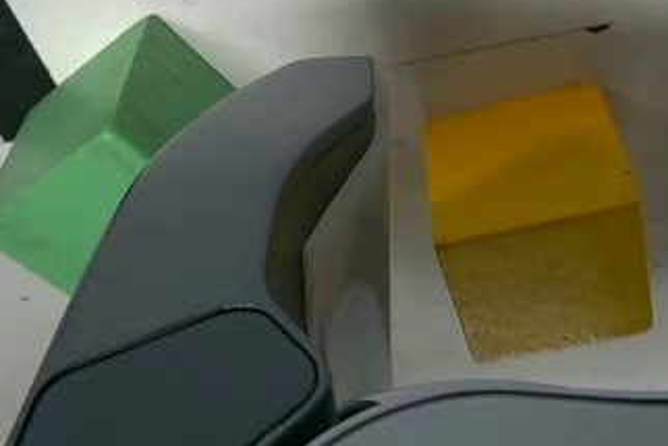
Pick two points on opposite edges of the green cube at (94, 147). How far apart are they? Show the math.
True size ~ 5.5 cm
Edge pixels: (9, 257), (180, 37)
Size in the image = sqrt((180 - 9)**2 + (257 - 37)**2) = 279 px
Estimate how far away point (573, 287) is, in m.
0.159
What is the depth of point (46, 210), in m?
0.148
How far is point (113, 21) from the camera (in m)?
0.171
